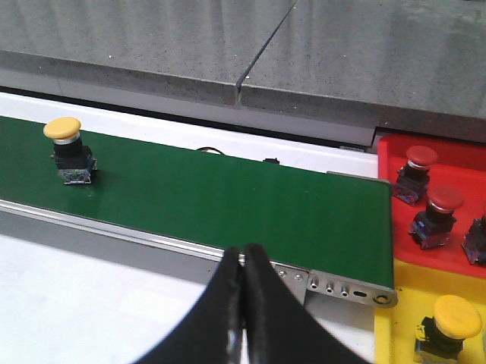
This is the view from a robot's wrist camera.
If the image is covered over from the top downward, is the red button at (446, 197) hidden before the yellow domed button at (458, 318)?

Yes

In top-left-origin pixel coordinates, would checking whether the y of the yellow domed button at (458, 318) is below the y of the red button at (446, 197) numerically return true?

No

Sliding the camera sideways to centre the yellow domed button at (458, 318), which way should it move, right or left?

Right

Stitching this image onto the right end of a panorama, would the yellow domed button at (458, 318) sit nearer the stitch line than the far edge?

No

